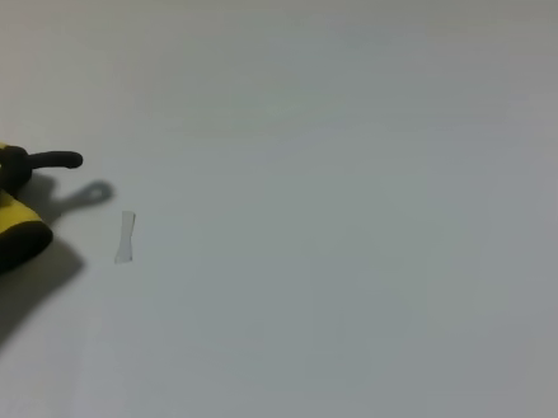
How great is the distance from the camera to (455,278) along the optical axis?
42.8cm

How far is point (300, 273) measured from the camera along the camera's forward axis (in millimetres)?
432

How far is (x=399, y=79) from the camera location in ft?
1.803

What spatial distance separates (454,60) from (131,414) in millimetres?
343

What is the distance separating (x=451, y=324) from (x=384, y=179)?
11.1 cm

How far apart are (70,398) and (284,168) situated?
0.194m

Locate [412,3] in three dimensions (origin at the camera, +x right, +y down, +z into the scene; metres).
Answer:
(0.104, -0.160, 0.616)

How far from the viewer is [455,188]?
0.476 metres

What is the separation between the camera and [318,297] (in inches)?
16.54

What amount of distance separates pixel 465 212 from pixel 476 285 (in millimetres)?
54

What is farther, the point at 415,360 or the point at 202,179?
the point at 202,179

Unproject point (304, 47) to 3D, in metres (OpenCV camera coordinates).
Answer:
(0.019, -0.119, 0.579)

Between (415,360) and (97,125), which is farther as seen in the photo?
(97,125)

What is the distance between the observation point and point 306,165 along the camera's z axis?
492 millimetres

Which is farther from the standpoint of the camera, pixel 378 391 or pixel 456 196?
pixel 456 196

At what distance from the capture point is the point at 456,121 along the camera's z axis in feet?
1.699

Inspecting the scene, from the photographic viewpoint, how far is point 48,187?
482mm

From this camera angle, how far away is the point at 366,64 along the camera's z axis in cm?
56.3

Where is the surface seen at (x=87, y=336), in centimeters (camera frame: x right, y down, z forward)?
(-10.1, 6.7, 40.6)

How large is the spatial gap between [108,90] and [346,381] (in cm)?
28.2

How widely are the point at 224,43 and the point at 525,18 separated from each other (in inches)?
8.98
